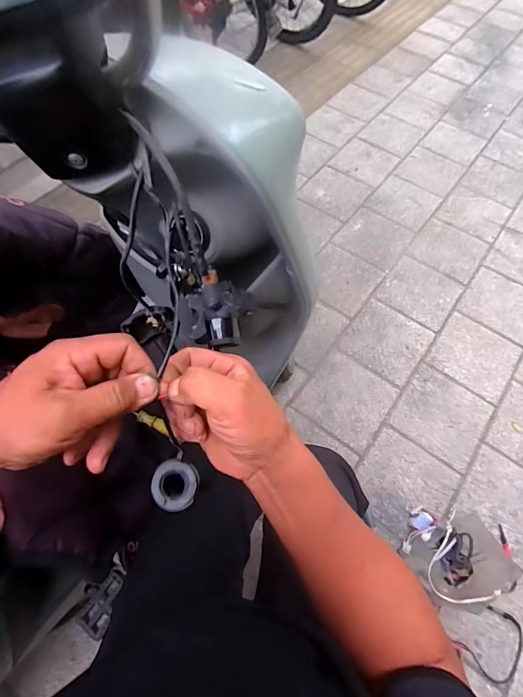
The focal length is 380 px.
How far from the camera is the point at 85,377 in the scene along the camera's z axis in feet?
0.920

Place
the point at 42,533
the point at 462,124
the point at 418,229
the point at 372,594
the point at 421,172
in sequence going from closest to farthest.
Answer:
1. the point at 372,594
2. the point at 42,533
3. the point at 418,229
4. the point at 421,172
5. the point at 462,124

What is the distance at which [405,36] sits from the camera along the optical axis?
2.119 meters

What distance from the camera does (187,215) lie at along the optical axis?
352 mm

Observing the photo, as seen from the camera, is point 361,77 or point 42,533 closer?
point 42,533

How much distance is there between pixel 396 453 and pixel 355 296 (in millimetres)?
530

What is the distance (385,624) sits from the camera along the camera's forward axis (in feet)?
0.997

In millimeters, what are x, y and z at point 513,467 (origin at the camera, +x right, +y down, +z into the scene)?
(690, 326, 1039)

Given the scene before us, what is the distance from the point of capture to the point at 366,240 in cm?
142.4

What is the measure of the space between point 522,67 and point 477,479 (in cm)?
225.6

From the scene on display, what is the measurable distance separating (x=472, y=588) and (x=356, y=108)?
6.323ft

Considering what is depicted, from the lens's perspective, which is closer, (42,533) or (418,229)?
(42,533)

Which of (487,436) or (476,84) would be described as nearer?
(487,436)

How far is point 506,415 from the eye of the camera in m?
1.115

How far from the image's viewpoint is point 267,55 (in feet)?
6.089

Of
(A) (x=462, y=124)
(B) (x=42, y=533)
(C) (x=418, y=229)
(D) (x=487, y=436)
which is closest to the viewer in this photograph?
(B) (x=42, y=533)

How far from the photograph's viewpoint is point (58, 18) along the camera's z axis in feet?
0.774

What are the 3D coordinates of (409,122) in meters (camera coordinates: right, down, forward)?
(0.684, -1.046, 1.761)

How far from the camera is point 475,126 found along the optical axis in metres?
1.774

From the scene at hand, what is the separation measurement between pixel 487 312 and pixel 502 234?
392mm

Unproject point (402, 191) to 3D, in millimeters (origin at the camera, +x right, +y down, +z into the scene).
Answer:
(576, -641, 1558)

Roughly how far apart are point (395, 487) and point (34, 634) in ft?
2.715

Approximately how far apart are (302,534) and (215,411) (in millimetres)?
136
